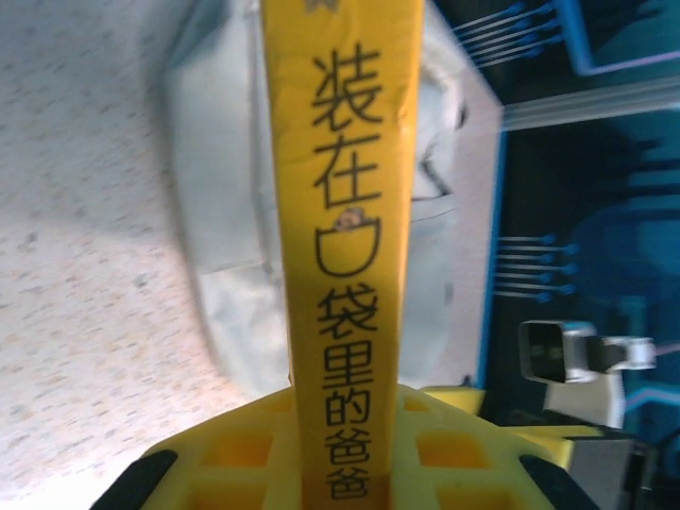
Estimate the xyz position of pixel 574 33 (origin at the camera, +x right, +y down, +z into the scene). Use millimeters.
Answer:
(352, -332, 614)

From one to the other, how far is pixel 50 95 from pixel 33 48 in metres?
0.02

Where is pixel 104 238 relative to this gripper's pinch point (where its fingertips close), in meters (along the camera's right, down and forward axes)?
(-0.140, -0.044, 0.150)

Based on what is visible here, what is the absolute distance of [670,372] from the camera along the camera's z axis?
0.64m

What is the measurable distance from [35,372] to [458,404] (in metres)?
0.27

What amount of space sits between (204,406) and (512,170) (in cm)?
76.6

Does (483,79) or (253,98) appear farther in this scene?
(483,79)

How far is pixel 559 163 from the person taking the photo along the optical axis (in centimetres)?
79.3

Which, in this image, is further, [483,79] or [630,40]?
[483,79]

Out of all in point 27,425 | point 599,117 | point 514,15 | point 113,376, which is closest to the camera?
point 27,425

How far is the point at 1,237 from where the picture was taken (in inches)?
8.05

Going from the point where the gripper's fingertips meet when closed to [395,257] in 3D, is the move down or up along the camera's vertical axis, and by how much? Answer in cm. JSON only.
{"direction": "up", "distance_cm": 3.4}

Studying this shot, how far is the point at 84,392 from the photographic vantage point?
237 millimetres

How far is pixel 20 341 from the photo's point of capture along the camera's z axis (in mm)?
212

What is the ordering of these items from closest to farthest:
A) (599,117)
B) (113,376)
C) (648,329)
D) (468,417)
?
(468,417), (113,376), (648,329), (599,117)

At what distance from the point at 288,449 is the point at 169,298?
0.24 metres

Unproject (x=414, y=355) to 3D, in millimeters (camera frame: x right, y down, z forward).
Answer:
(75, 102, 416)

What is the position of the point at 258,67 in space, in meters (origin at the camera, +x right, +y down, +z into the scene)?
(-0.054, -0.124, 0.273)

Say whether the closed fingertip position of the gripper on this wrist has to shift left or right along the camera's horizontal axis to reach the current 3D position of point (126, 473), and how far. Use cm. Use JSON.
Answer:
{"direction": "left", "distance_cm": 3.1}

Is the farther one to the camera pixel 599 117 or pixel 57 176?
pixel 599 117

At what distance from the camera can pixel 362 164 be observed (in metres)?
0.04

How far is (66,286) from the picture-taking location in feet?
0.75

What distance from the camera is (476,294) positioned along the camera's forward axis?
2.421 feet

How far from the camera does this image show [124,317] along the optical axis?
25.4cm

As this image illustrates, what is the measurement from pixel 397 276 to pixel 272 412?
4.3 centimetres

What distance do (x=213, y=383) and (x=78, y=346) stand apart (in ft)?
0.33

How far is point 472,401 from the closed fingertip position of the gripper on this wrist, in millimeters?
250
